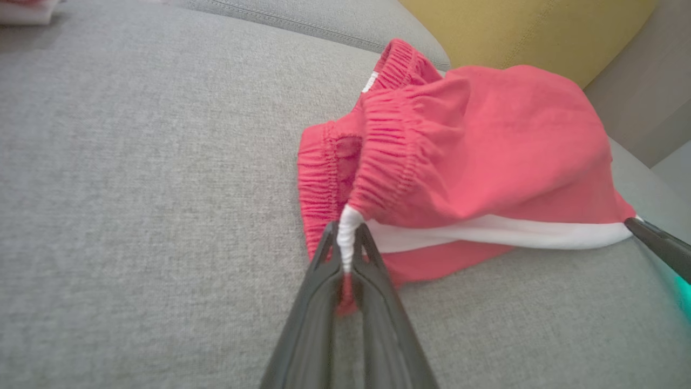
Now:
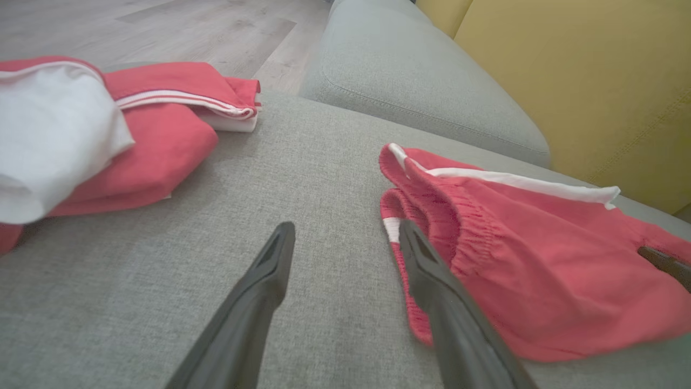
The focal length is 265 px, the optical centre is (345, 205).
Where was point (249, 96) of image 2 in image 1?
out of view
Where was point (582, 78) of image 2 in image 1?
out of view
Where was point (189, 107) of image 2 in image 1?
out of view
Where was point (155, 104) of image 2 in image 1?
out of view
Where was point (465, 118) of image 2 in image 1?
[362, 30]
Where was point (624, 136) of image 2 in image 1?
[513, 37]
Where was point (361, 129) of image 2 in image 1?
[221, 23]
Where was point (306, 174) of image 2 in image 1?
[128, 62]
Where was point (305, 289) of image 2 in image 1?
[110, 182]
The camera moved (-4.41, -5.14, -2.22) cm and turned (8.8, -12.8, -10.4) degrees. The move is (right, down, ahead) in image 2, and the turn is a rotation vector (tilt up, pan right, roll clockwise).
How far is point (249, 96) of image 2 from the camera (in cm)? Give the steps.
In image 1: out of view, so can't triangulate
Depth by eye ~ 22.1 cm
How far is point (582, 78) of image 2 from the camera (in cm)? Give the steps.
In image 1: out of view, so can't triangulate
Depth by eye ~ 58.0 cm
